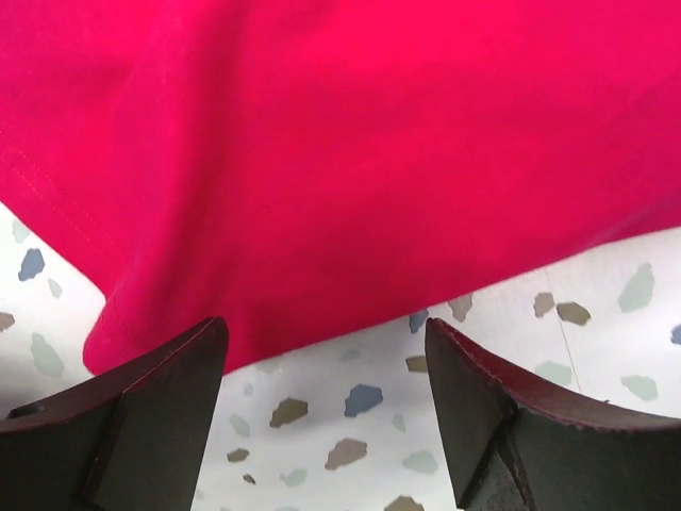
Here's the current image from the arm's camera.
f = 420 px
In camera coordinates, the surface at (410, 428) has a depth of 17.5 cm.
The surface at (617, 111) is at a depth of 14.6 cm.
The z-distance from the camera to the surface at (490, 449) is 8.5 cm.
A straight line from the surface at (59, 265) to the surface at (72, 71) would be 7.7 cm long.
